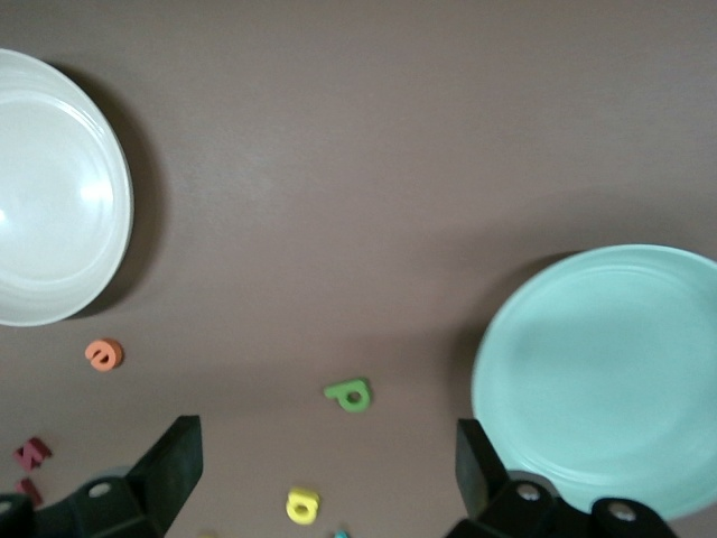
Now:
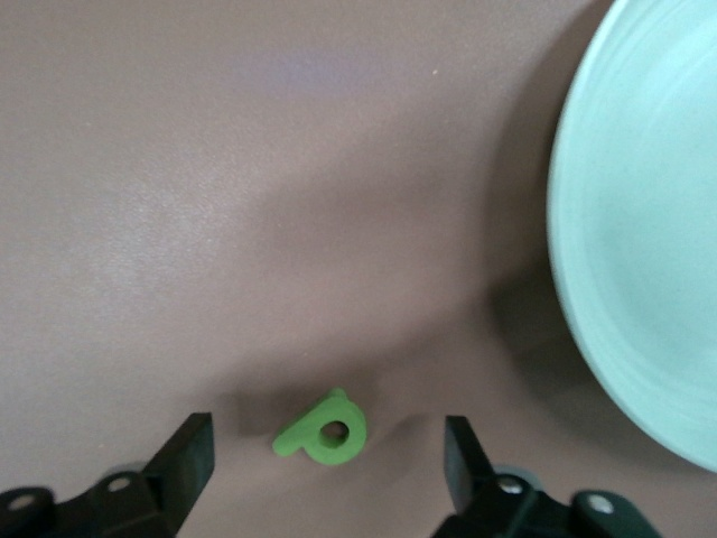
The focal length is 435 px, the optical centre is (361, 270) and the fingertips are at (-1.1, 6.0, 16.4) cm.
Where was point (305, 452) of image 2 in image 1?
[338, 400]
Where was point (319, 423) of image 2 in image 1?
[348, 390]
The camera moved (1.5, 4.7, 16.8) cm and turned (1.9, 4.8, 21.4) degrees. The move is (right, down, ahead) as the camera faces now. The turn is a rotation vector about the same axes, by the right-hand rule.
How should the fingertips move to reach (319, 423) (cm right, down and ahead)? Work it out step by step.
Same point in image 1: (348, 390)
Lens distortion: small
With the camera's turn undone = (348, 390) rotated by (-1.9, -4.8, -21.4) degrees = (360, 409)
Disparity in x = 360 - 319 = 41 px
Pixels from centre = 360 - 361 = -1 px
Depth = (focal length * move right - pixels from centre * move ahead) / disparity = (435 * 1.5 - (-1) * 16.8) / 41 = (652.5 - (-16.8)) / 41 = 669.3 / 41 = 16.3 cm
Right of the camera = (x - centre x) * depth / focal length = (319 - 361) * 16.3 / 435 = -1.6 cm
Down from the camera = (y - centre y) * depth / focal length = (423 - 270) * 16.3 / 435 = 5.7 cm
Offset = (right, down, depth) - fingertips = (-1.6, 5.7, 16.3) - (-1.1, 6.0, 16.4) = (-0.5, -0.3, -0.1) cm
Between the fingers? yes
